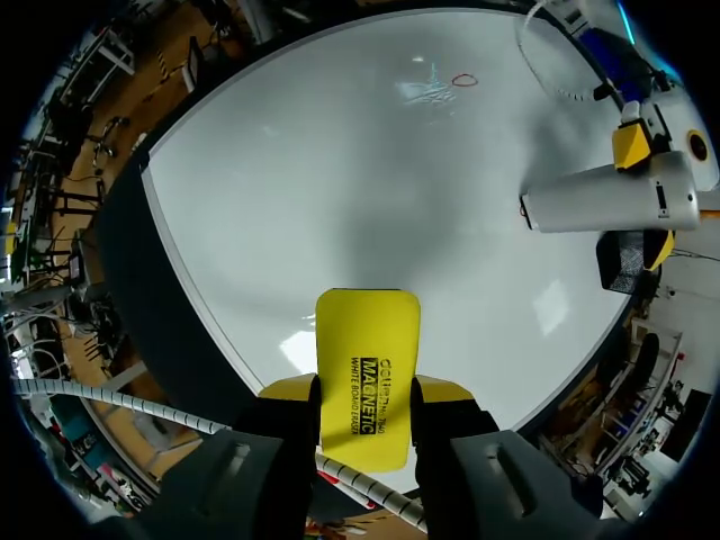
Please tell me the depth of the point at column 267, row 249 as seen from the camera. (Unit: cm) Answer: Roughly 19.7 cm from the viewpoint.
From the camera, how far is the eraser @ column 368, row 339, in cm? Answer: The camera is 10.9 cm from the eraser @ column 368, row 339.
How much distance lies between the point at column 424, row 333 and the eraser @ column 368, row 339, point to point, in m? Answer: Estimated: 0.118 m.
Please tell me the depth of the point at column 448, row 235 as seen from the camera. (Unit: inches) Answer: About 8.0 in.
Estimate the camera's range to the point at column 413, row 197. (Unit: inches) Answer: It's about 7.8 in away.
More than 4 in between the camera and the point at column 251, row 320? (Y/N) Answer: Y
